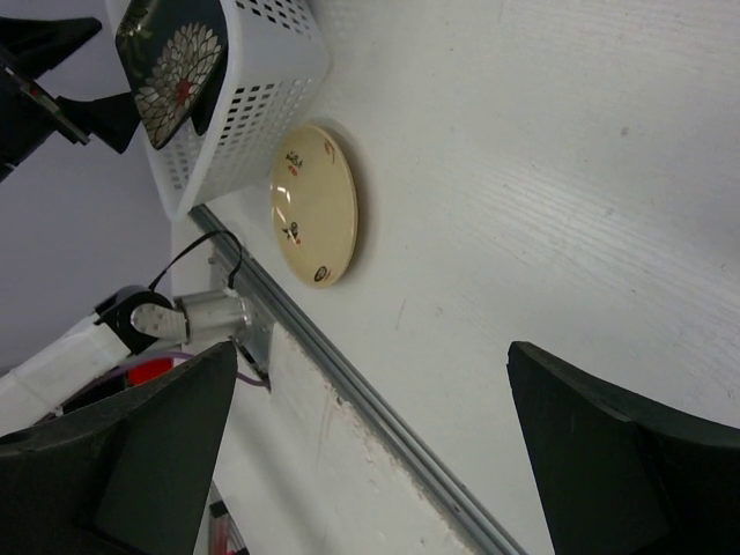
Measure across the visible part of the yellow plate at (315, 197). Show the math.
Real size ≈ 14.8 cm
Opposite edges: (310, 125), (317, 286)
Size in pixels = √((317 - 310)² + (286 - 125)²) = 161 px
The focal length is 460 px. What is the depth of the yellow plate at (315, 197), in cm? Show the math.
Distance = focal length × real size / size in pixels = 460 × 14.8 / 161 = 42.3 cm
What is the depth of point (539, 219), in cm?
26.0
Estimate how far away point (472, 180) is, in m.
0.29
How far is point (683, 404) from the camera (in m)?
0.21
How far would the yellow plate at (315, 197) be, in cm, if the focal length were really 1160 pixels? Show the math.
Distance = focal length × real size / size in pixels = 1160 × 14.8 / 161 = 106.6 cm
